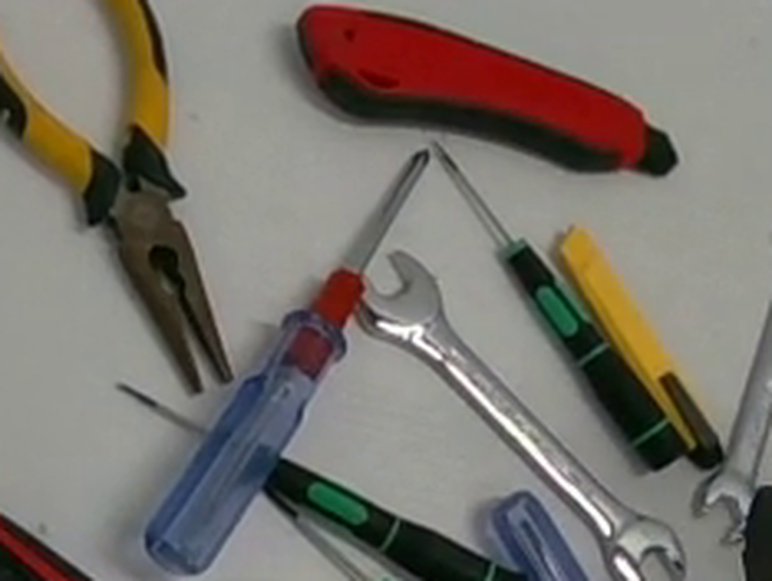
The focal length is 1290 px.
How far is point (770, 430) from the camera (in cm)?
49.5
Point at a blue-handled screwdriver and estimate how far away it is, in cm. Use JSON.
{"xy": [206, 503], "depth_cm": 38.4}
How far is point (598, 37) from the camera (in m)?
0.52
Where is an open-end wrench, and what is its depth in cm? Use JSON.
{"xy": [404, 318], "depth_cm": 44.8}
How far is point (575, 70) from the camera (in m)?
0.51
